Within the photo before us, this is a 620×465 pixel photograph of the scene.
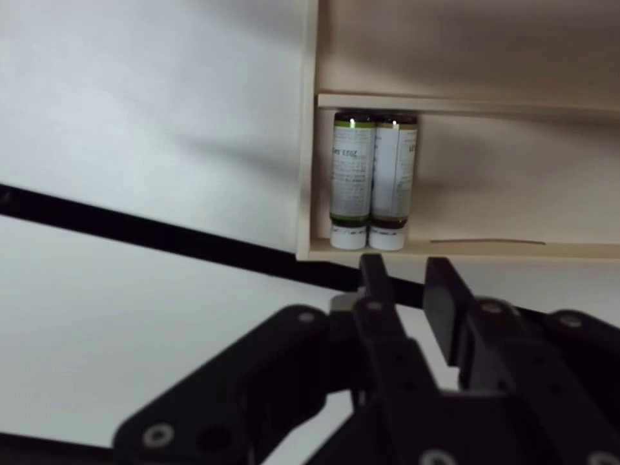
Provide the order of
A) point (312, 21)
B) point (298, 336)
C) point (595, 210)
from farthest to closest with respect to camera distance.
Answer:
point (595, 210), point (312, 21), point (298, 336)

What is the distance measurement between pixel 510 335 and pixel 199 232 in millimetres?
215

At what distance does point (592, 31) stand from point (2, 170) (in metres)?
0.345

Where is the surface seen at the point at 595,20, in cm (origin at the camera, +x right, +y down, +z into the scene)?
(16.6, -12.3, 27.2)

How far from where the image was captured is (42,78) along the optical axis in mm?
255

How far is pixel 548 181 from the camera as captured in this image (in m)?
0.299

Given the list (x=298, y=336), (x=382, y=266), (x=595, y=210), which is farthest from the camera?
(x=595, y=210)

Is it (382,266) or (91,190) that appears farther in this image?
(91,190)

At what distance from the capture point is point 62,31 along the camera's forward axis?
24.9 cm

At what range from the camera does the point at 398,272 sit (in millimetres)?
310

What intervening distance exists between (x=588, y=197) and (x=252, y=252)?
0.726 feet

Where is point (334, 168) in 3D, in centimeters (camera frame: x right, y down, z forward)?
(1.4, -3.8, 28.0)

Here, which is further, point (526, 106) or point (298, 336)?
point (526, 106)

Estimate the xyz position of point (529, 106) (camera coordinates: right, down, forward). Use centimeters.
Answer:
(13.0, -7.5, 27.7)

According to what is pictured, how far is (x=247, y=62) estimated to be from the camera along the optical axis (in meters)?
0.262

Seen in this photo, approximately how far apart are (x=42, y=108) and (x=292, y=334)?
0.222m

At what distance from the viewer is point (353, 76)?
26.9 centimetres

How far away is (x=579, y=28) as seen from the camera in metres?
0.272

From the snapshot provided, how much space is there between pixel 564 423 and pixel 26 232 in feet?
0.953

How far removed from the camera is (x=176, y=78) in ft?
0.857

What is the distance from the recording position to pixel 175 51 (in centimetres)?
25.7

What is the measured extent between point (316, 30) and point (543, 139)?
0.153 metres
